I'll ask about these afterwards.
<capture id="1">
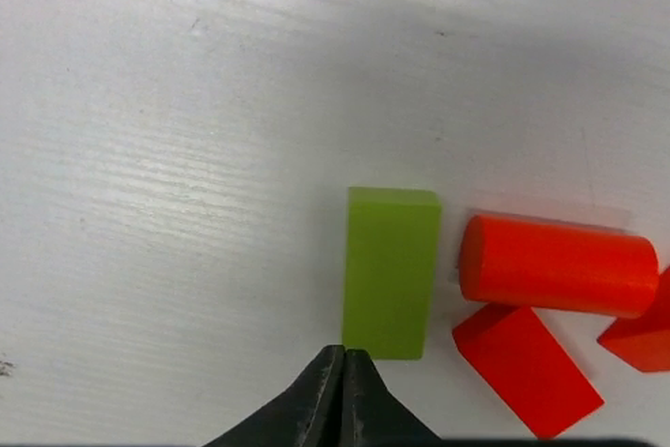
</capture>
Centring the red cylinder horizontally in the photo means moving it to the left.
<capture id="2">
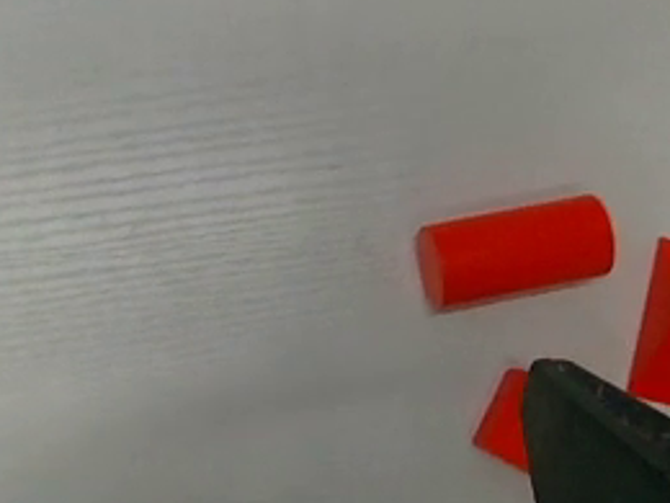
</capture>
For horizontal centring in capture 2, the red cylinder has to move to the left.
